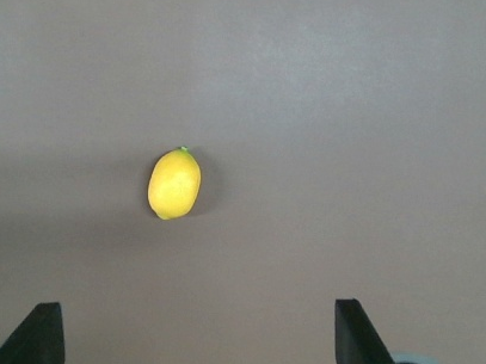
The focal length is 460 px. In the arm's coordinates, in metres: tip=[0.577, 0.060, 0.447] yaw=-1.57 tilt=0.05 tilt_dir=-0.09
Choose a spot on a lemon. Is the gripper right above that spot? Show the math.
Lemon: at (176, 178)
Where the gripper would land: (218, 161)
Gap right in the image ≈ -0.050 m
Gap up in the image ≈ -0.013 m
Image right, in the arm's axes = (cos(yaw), sin(yaw)) = (cos(-1.57), sin(-1.57)) = (0.001, -1.000)
Image up, in the arm's axes = (-sin(yaw), cos(yaw)) = (1.000, 0.001)
Move = gap right × image right + gap up × image up = -0.050 × (0.001, -1.000) + (-0.013) × (1.000, 0.001) = (-0.013, 0.050) m
Goal = tip + move = (0.577, 0.060) + (-0.013, 0.050) = (0.564, 0.110) m
Distance to move = √((-0.013)² + 0.050²) = 0.052 m
Lined up (within 0.02 m)? 0.052 ≥ 0.02, so no
